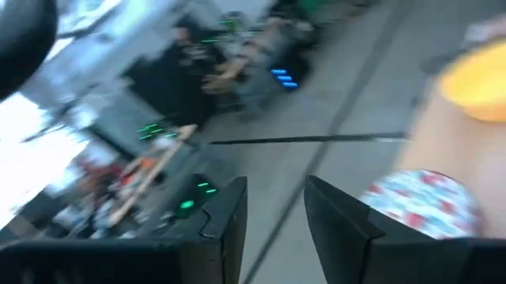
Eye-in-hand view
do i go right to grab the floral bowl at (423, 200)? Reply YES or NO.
YES

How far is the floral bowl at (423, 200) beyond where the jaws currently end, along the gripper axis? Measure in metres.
0.144 m from the fingertips.

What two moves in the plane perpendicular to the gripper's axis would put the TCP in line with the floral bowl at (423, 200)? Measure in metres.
Go 0.174 m to the right and 0.097 m down.

